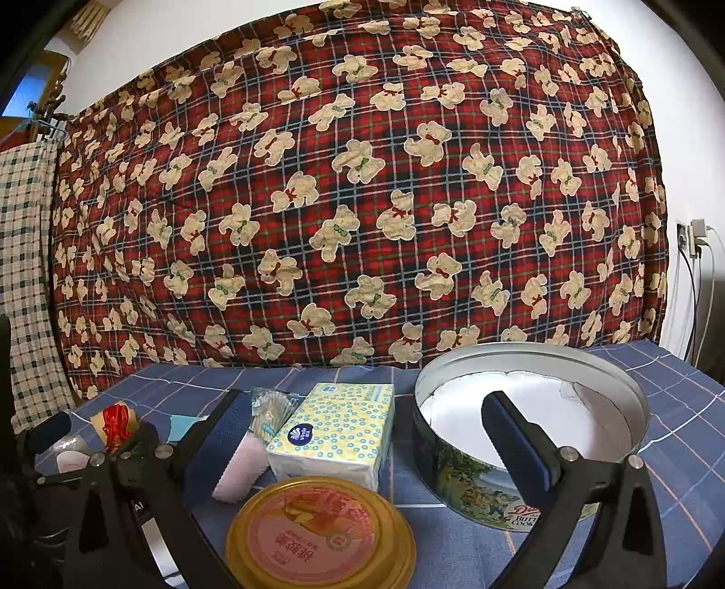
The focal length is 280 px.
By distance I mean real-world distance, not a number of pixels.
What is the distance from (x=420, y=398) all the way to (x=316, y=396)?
0.373ft

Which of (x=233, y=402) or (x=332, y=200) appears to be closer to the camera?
(x=233, y=402)

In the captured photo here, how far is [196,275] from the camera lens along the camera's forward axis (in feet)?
1.406

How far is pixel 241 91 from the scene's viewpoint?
360mm

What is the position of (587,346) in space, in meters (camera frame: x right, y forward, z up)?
(0.458, 0.440, -0.071)

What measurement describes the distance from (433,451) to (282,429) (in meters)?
0.133

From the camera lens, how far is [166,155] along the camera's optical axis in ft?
1.258

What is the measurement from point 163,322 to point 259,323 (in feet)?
0.828

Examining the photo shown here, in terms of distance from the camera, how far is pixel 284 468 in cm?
20.4

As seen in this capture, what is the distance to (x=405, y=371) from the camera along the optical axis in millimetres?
440

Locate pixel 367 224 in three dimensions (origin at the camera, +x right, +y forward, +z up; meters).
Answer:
(0.002, 0.399, 0.129)

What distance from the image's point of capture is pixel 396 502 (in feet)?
0.644

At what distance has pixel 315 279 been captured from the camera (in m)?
0.425

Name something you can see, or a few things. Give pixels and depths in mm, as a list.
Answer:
- tissue pack (335,435): 218 mm
- open cookie tin (476,482): 157 mm
- red plaid blanket (362,204): 389 mm
- round gold lid (321,537): 118 mm

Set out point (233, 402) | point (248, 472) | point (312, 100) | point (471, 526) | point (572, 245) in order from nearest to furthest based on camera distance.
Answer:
point (233, 402) → point (471, 526) → point (248, 472) → point (312, 100) → point (572, 245)

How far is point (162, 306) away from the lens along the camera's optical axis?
45.4 centimetres

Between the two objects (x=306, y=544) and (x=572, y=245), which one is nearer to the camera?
(x=306, y=544)

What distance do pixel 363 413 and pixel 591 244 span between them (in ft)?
1.663
